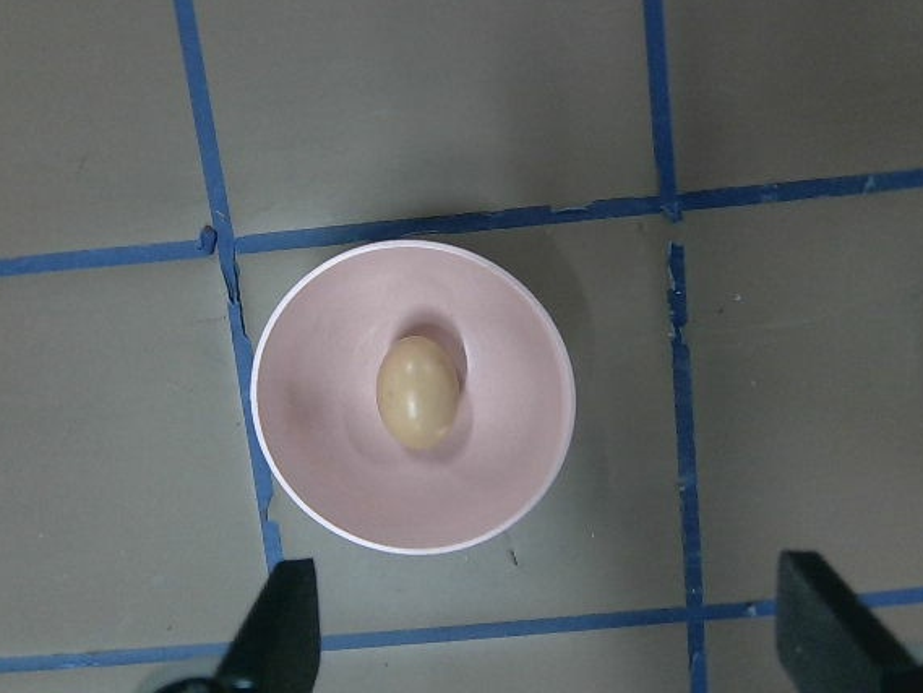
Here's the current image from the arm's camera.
Q: How far away does the egg sit from the point where this was shot?
A: approximately 37.7 centimetres
Q: how much to nudge the hand left or right for the egg
A: left by 4.6 centimetres
